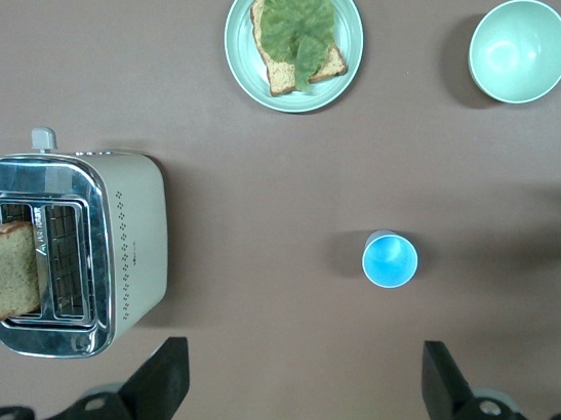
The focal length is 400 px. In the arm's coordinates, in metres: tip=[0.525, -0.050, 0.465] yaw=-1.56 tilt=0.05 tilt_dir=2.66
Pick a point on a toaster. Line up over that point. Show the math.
Toaster: pixel (94, 207)
Going straight down, the gripper lands at: (331, 213)
Error right in the picture ≈ -0.268 m
Error up in the picture ≈ 0.035 m
Picture right, in the arm's axes = (cos(yaw), sin(yaw)) = (cos(-1.56), sin(-1.56)) = (0.011, -1.000)
Picture up, in the arm's axes = (-sin(yaw), cos(yaw)) = (1.000, 0.011)
Move = error right × picture right + error up × picture up = -0.268 × (0.011, -1.000) + 0.035 × (1.000, 0.011) = (0.032, 0.268) m
Target = tip + move = (0.525, -0.050) + (0.032, 0.268) = (0.557, 0.218) m
Distance to move = √(0.032² + 0.268²) = 0.270 m
Lined up to begin with (within 0.02 m)? 0.270 ≥ 0.02, so no
